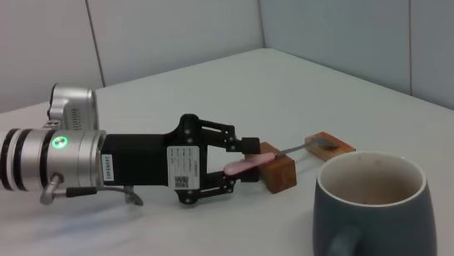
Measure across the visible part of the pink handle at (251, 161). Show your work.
True size ≈ 5.8 cm
Endpoints: (223, 172), (274, 154)
Size in the image = √((274 − 223)² + (172 − 154)²) = 54 px
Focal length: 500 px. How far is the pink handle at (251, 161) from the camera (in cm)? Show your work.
Distance = focal length × true size / size in the image = 500 × 5.8 / 54 = 53.7 cm
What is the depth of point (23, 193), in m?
0.567
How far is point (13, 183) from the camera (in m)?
0.447
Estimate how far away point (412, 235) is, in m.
0.339
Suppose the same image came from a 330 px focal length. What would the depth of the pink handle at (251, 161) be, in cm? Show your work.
Distance = focal length × true size / size in the image = 330 × 5.8 / 54 = 35.4 cm
